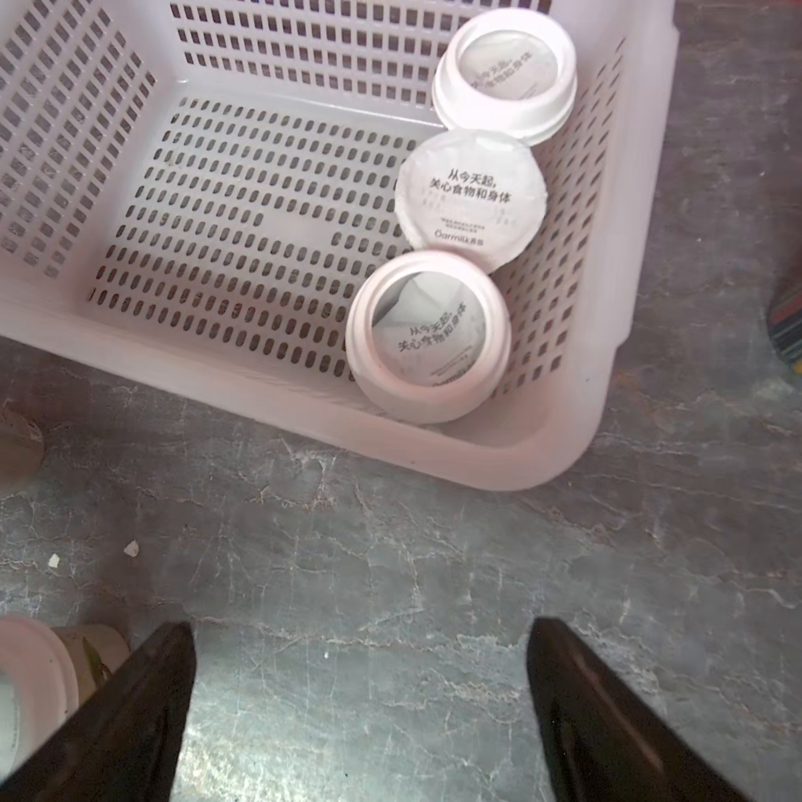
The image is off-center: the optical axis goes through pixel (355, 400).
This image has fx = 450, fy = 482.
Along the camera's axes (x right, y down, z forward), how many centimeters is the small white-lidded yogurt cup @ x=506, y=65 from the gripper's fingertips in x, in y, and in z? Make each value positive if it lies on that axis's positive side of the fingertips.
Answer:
[8.0, -21.2, 14.3]
